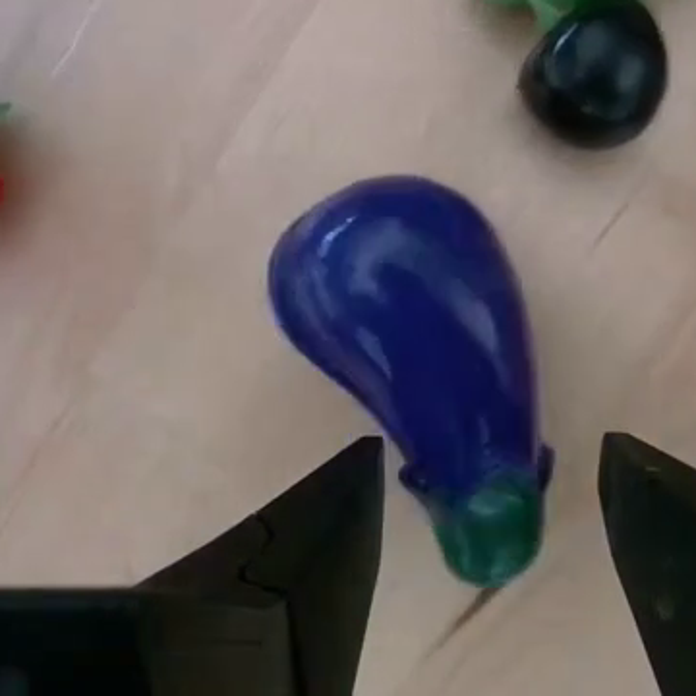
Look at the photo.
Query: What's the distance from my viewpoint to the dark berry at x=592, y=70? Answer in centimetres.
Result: 10.4 centimetres
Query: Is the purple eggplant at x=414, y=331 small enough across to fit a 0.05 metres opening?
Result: Yes
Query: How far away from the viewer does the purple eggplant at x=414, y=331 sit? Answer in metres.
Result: 0.095 metres
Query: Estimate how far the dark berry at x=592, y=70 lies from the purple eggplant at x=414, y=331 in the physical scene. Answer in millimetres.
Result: 54 millimetres
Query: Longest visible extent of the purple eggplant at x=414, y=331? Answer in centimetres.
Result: 5.8 centimetres
